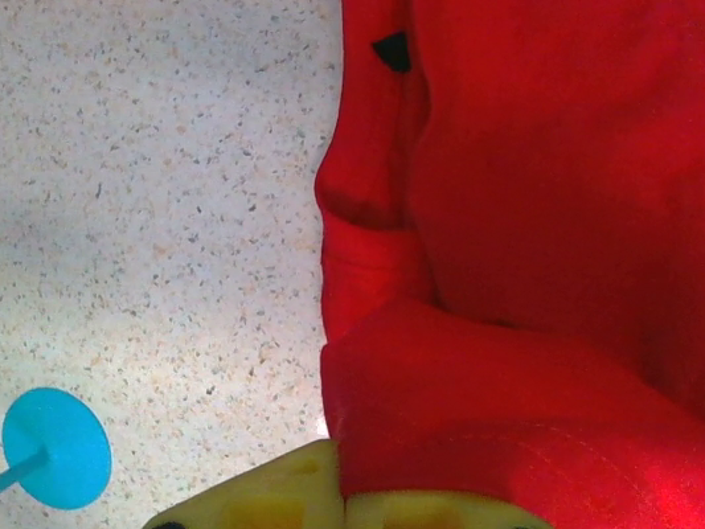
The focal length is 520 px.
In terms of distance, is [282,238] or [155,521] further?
[282,238]

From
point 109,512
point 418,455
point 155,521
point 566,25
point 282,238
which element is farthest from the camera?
point 109,512

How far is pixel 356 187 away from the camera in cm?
22.5

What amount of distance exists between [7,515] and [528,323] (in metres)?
0.33

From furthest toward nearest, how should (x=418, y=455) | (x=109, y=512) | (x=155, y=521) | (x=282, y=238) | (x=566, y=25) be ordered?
1. (x=109, y=512)
2. (x=282, y=238)
3. (x=566, y=25)
4. (x=418, y=455)
5. (x=155, y=521)

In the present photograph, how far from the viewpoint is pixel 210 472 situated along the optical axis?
27.2 centimetres

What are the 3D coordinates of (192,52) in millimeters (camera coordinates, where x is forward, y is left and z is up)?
(245, 76, 101)

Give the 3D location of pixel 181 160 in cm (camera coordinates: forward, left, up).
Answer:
(25.4, 8.4, 5.1)

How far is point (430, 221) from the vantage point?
0.707 ft

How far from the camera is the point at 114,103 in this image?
0.846 feet

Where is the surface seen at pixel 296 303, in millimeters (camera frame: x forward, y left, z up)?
(249, 27, -19)

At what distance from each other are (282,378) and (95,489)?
140 mm

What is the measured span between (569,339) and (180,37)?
0.22m

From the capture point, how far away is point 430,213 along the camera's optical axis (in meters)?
0.21

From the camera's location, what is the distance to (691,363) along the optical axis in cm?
20.4

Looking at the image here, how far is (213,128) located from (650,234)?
0.20 m

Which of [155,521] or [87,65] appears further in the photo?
[87,65]

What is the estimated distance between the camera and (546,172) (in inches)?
8.33

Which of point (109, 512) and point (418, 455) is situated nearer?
point (418, 455)

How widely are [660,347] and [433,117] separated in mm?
131

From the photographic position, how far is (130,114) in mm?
257

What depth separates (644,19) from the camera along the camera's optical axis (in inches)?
7.90

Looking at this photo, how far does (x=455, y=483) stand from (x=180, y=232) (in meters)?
0.22
